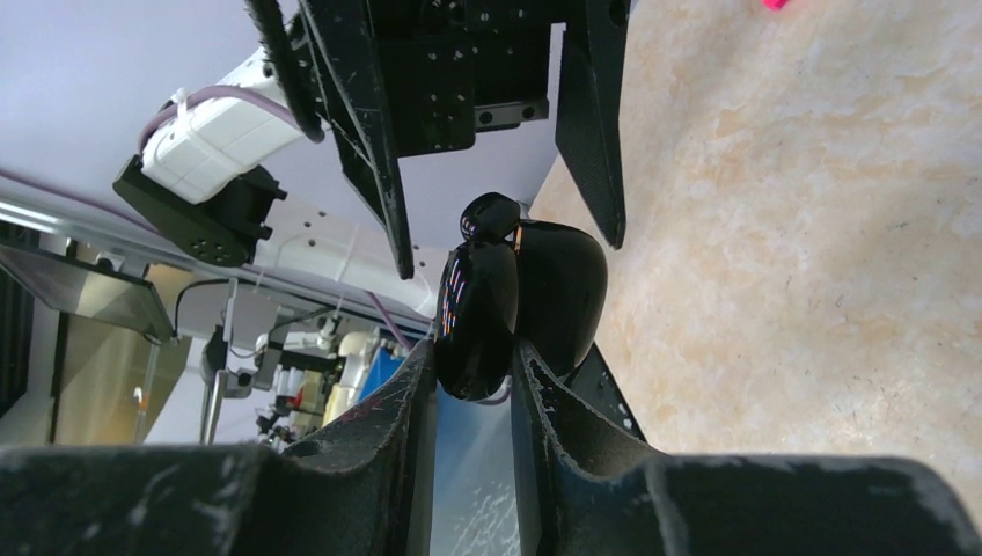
Q: Exceeds 5 cm in width: the glossy black earbud at x=478, y=284?
Options: Yes | No
A: No
Q: Say the depth of the glossy black earbud at x=478, y=284.
Options: 36.1 cm | 12.6 cm | 21.3 cm | 7.5 cm
A: 12.6 cm
Q: The length of the glossy black earbud at x=478, y=284 is what?
Options: 2.5 cm | 4.2 cm
A: 4.2 cm
